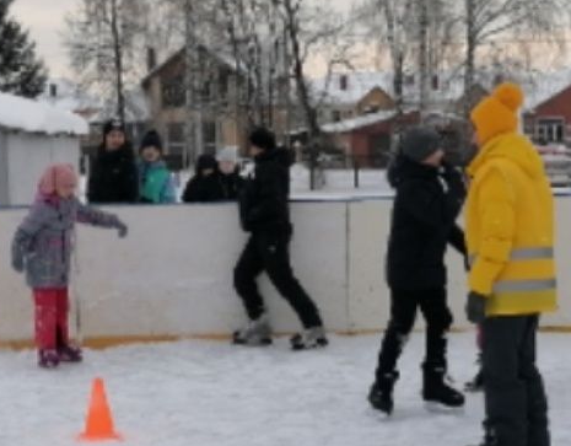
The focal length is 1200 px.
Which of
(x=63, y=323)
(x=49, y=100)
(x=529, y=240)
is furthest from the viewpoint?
(x=49, y=100)

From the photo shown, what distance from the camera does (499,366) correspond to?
5.47 metres

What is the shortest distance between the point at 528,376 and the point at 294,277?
401 centimetres

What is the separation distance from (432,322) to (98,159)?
4657 millimetres

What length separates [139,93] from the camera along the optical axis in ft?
173

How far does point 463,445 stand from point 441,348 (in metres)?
0.92

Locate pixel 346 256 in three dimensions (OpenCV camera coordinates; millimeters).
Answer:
(498, 268, 9754)

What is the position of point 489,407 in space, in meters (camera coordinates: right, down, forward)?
(0.94, 0.85, 5.57)

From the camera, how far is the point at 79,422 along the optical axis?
6.95 meters

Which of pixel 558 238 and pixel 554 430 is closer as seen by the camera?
pixel 554 430

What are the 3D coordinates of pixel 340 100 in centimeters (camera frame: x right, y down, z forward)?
(351, -779, 7617)

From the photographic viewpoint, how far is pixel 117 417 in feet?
23.1

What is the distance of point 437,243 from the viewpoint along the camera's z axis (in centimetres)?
679

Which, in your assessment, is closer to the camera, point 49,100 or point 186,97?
point 186,97

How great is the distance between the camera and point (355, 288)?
9740mm

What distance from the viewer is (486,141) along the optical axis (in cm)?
559

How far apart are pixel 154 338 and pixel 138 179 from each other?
188 centimetres

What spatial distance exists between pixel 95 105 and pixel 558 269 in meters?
41.6

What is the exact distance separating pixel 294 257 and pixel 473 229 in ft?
13.8

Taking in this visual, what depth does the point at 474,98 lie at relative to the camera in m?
30.8

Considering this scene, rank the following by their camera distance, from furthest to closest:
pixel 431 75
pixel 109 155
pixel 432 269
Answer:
1. pixel 431 75
2. pixel 109 155
3. pixel 432 269

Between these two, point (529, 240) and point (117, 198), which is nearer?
point (529, 240)

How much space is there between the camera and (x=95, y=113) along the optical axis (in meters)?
56.1
